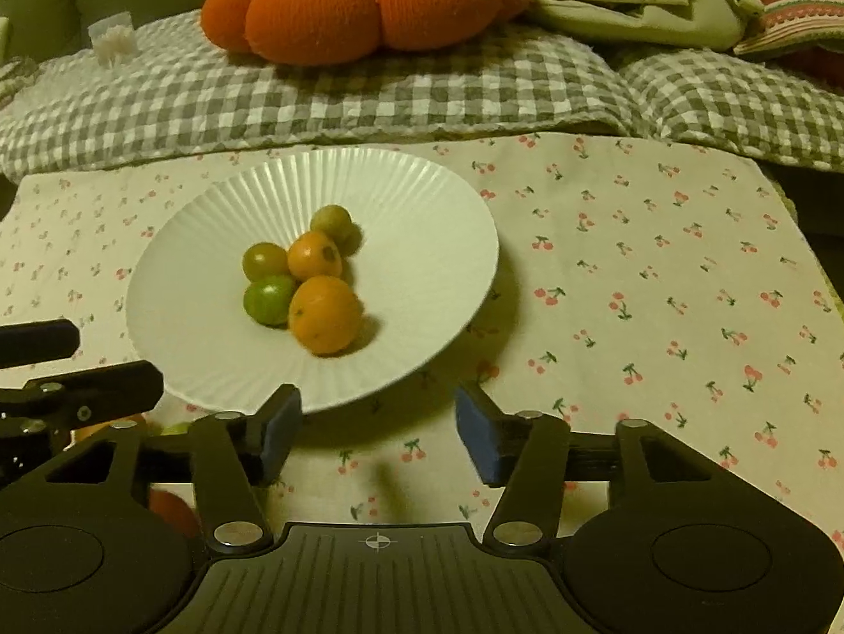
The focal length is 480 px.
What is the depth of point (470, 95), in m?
0.39
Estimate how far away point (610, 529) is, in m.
0.05
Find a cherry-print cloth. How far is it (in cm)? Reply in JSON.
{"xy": [666, 298], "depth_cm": 24.5}
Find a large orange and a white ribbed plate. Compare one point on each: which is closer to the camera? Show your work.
Large orange: at (325, 314), depth ≈ 21.5 cm
White ribbed plate: at (175, 286), depth ≈ 26.7 cm
Comparison: 21.5 < 26.7
Closer: large orange
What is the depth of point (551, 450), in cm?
8.3
